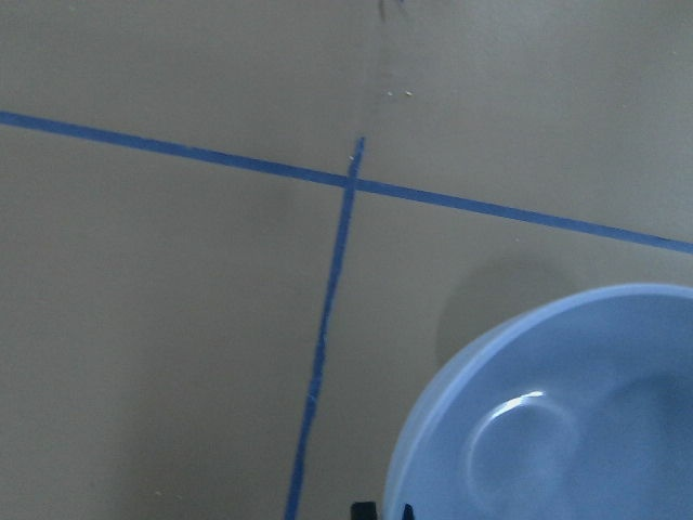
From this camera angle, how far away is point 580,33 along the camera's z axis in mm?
459

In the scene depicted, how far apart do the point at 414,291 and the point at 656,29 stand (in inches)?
13.52

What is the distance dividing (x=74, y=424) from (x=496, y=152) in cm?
41.0

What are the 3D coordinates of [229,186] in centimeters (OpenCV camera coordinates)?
(-9.4, -6.1, 40.4)

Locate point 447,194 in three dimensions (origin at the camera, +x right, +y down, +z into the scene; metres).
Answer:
(0.088, -0.059, 0.436)

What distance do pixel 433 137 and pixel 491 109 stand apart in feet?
0.19

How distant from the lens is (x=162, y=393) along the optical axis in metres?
0.39

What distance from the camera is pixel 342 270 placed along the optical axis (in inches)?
16.50

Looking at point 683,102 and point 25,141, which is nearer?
point 25,141

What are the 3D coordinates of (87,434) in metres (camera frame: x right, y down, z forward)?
(-0.199, 0.133, 0.385)

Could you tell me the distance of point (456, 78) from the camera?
0.44m

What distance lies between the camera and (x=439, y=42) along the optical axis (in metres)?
0.43

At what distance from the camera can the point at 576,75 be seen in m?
0.46

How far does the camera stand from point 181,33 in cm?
39.9

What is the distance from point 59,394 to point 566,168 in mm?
464

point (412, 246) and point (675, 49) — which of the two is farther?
point (675, 49)

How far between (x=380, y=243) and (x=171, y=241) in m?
0.17

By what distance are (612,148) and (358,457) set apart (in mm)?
359

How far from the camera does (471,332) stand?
0.44 metres

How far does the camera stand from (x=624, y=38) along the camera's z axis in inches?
18.38
